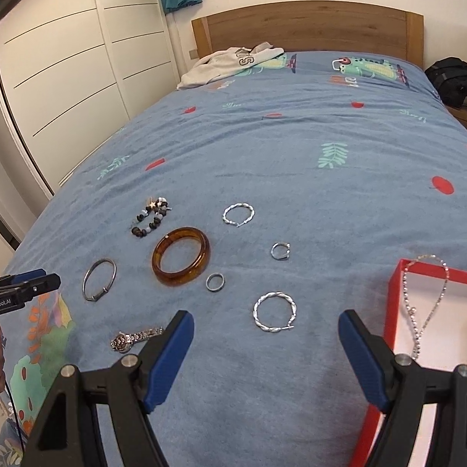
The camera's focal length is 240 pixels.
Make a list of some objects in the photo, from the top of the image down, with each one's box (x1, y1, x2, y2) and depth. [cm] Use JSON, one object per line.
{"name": "white sweatshirt", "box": [177, 42, 284, 89], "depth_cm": 98.1}
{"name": "black bead bracelet", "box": [131, 197, 171, 238], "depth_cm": 33.3}
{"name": "amber brown bangle", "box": [152, 227, 211, 286], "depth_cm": 24.5}
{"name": "silver bead bracelet", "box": [402, 254, 449, 360], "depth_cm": 17.5}
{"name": "silver watch", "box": [110, 328, 164, 354], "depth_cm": 21.2}

